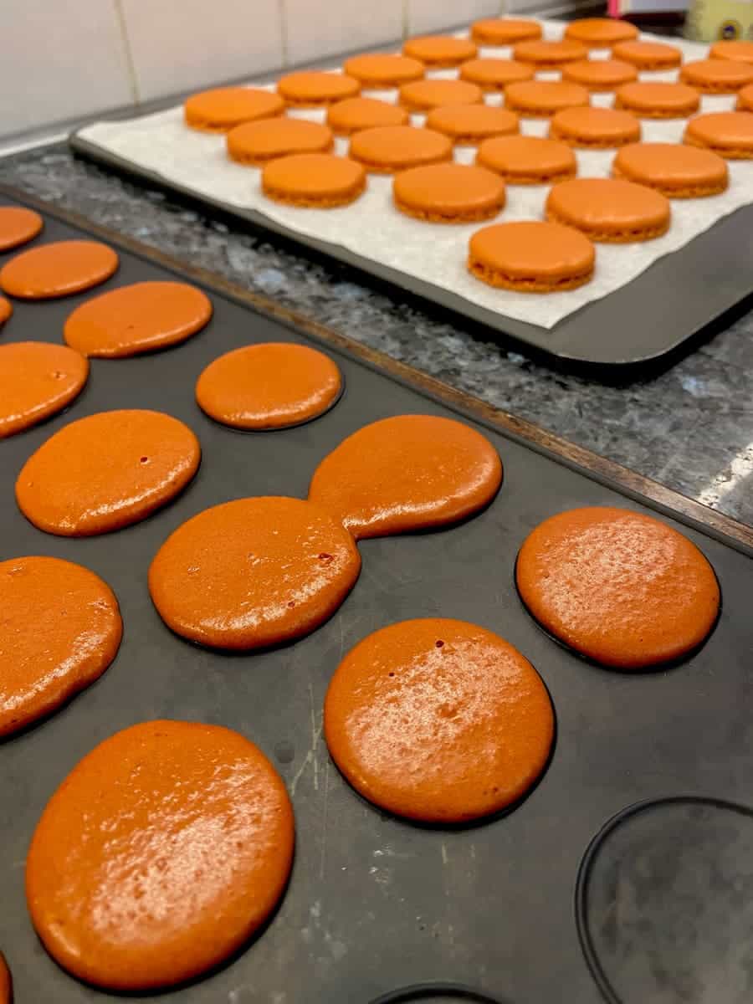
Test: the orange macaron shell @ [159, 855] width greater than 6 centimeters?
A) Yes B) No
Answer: B)
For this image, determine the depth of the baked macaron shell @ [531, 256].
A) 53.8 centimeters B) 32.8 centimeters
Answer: B)
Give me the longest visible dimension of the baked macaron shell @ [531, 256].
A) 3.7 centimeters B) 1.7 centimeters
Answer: A)
